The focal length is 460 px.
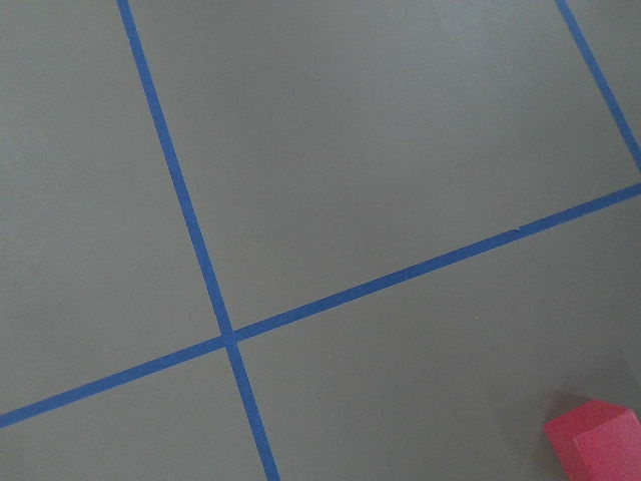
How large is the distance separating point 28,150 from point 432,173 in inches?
14.64

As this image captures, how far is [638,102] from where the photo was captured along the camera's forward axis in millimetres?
436

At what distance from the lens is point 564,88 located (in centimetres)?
43.8

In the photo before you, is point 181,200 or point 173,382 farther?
point 181,200

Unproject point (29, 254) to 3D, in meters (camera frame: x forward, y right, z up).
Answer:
(0.411, -0.258, -0.010)

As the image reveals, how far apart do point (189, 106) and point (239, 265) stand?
15.7 cm

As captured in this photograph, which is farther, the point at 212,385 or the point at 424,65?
the point at 424,65

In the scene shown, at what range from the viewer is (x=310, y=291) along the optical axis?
1.333 ft

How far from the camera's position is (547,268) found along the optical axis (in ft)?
1.344

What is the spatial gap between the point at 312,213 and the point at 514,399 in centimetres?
23.3

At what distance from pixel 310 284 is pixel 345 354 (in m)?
0.067

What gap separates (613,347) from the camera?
398 millimetres

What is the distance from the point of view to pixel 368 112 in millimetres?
434

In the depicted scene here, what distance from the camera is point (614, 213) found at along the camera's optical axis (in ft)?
1.371

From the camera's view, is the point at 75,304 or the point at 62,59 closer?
the point at 75,304

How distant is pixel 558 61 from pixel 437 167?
0.527 ft

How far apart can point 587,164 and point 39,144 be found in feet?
1.656

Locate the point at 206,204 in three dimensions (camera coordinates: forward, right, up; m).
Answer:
(0.419, -0.102, 0.034)

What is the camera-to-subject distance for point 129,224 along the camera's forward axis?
0.416 m

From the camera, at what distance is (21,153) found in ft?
1.401

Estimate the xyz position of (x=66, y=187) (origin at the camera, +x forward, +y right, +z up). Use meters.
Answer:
(0.421, -0.230, 0.050)
